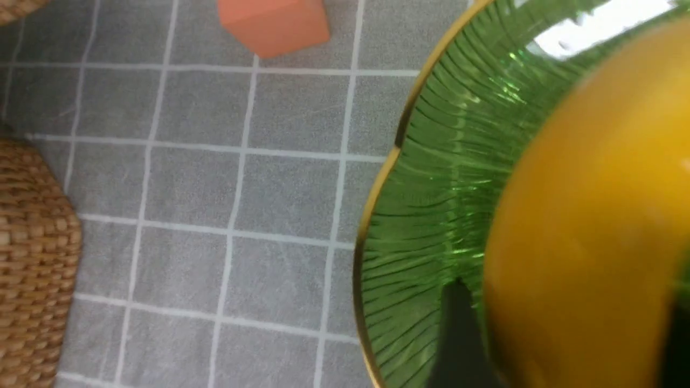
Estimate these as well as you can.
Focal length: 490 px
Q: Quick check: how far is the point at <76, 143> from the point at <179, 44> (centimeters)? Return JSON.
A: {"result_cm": 8.0}
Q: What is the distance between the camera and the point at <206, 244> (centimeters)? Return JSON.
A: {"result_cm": 24.3}
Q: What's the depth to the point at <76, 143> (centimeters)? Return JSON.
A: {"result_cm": 27.3}
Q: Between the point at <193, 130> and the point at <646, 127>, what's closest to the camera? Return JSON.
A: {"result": "point at <646, 127>"}
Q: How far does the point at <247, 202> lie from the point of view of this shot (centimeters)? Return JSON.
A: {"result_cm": 24.0}
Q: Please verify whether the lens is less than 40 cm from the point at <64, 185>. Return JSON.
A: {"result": true}
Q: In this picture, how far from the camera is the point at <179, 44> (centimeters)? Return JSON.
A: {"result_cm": 26.4}
